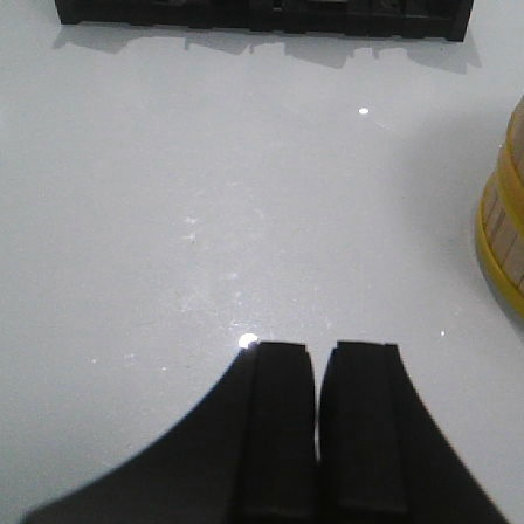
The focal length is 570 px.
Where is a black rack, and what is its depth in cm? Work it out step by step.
Location: (394, 22)
Endpoints: (61, 20), (468, 20)
Size in pixels = 468 − 61 = 407 px
True size ≈ 40.0 cm
Distance = focal length × true size ÷ size in pixels = 570 × 40.0 ÷ 407 = 56.0 cm
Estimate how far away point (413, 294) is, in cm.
38.2
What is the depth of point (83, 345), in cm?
34.4
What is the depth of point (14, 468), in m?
0.30
